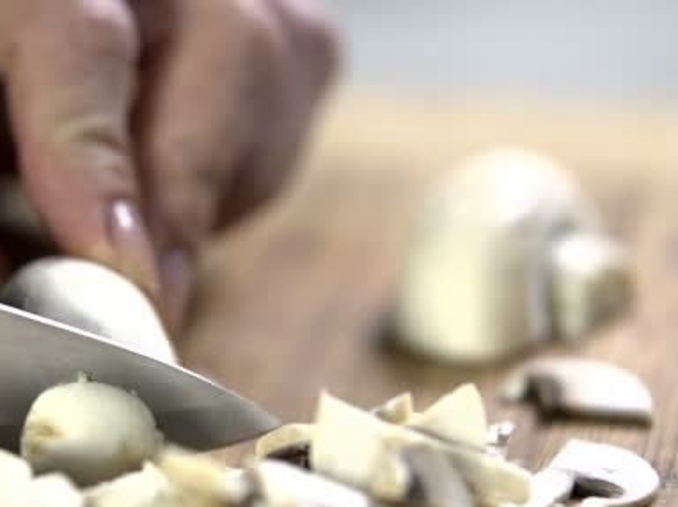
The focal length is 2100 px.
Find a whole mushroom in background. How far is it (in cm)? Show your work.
Location: (506, 263)
Opposite edges: (393, 319), (597, 218)
Size in the image = √((597 − 393)² + (319 − 218)²) = 228 px
Physical size ≈ 4.0 cm
Depth = focal length × physical size / size in the image = 2100 × 4.0 / 228 = 36.8 cm
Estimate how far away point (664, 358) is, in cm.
35.8
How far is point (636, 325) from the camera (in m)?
0.38
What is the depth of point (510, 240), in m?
0.36
